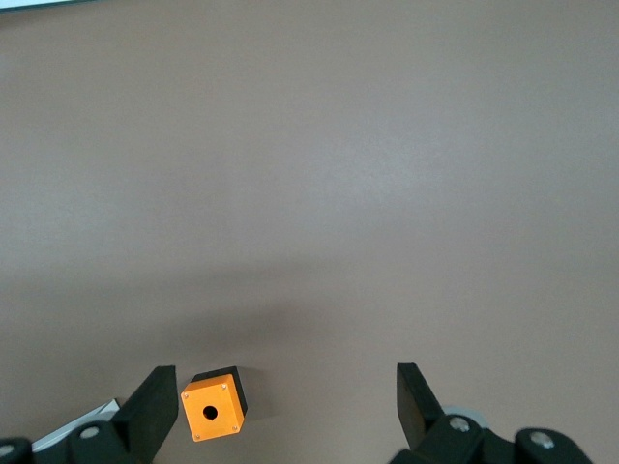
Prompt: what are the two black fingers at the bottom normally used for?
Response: they're normally used for gripping and picking things up.

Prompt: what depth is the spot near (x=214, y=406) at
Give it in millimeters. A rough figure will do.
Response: 565mm

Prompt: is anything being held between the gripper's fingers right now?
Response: no, nothing is clamped between the two fingers.

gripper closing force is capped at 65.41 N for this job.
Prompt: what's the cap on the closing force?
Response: 65.41 N

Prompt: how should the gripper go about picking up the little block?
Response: line the fingers up on opposite sides of it, then close gently so it doesn't get knocked away.

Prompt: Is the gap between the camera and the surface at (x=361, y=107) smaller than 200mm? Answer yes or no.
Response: No

